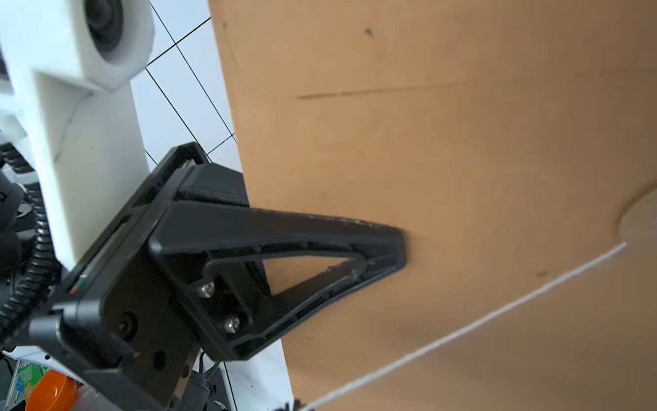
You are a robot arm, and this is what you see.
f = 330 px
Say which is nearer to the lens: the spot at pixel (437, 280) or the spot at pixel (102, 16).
spot at pixel (102, 16)
